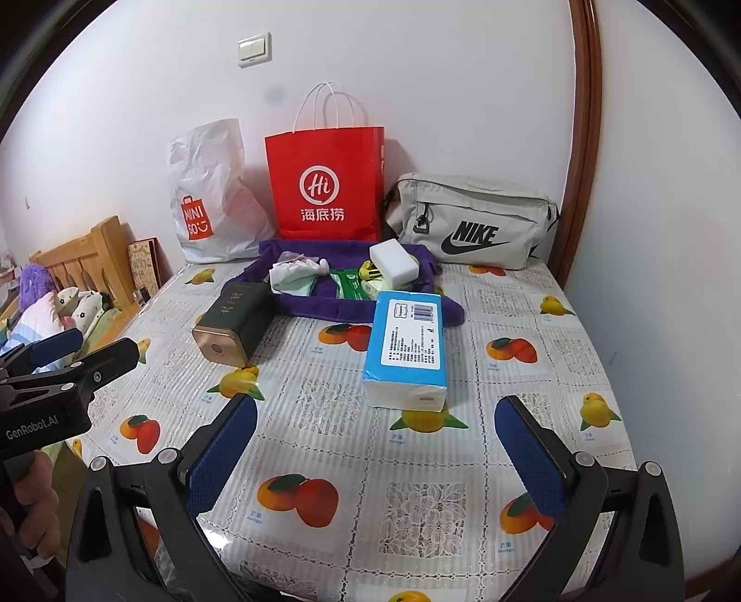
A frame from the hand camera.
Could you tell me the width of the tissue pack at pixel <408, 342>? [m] 0.09 m
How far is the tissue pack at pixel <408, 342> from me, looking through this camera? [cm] 32 cm
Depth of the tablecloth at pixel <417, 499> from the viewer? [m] 0.23 m
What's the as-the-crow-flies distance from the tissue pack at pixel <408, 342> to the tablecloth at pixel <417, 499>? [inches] 7 in
